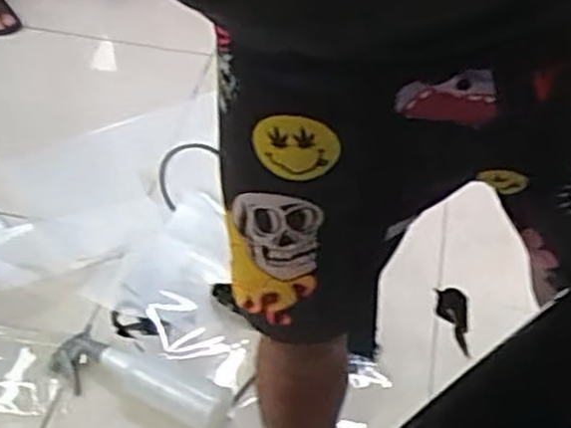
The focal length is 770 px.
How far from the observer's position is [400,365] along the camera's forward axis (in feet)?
4.444

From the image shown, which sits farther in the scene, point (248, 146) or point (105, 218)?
point (105, 218)

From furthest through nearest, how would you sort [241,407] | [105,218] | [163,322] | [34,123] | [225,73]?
1. [34,123]
2. [105,218]
3. [163,322]
4. [241,407]
5. [225,73]

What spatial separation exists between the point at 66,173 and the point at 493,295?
2.949 feet

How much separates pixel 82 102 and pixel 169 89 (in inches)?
8.12

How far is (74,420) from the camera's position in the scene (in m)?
1.228

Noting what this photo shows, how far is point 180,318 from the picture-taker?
136.5 cm

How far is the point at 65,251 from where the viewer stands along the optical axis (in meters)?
1.446

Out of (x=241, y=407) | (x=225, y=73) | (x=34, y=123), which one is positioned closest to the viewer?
(x=225, y=73)

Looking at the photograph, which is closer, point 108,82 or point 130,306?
point 130,306

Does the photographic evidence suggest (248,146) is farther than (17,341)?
No

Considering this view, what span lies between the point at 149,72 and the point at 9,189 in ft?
1.594

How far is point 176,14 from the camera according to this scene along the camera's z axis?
194.5 cm

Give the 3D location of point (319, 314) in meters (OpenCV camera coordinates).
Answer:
(0.034, 0.101, 0.777)

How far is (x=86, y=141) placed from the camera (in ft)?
5.581

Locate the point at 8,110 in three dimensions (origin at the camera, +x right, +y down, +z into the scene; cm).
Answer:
(-63.5, -23.6, 176.6)

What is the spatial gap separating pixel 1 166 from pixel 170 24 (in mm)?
577

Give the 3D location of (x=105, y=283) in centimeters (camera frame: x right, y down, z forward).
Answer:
(-32.3, 12.4, 137.9)

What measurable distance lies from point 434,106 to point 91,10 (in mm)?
1660

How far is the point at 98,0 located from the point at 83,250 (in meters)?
0.859

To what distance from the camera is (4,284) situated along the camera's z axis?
4.550 feet

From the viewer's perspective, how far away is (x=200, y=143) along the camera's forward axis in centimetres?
167.4

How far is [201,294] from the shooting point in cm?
138.3
